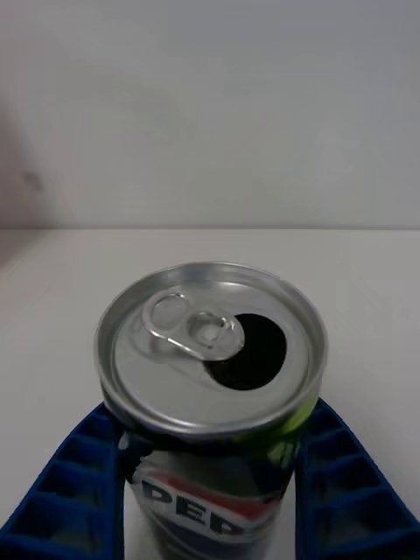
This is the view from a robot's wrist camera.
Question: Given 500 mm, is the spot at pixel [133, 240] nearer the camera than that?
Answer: yes

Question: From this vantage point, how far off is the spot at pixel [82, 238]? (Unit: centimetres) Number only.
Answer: 32.8

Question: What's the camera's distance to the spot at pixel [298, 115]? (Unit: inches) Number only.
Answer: 10.3

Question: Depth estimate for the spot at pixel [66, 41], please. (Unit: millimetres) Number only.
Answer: 245

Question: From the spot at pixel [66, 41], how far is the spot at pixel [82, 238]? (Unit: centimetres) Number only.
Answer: 15.7

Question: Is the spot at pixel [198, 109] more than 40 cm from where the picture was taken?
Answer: no

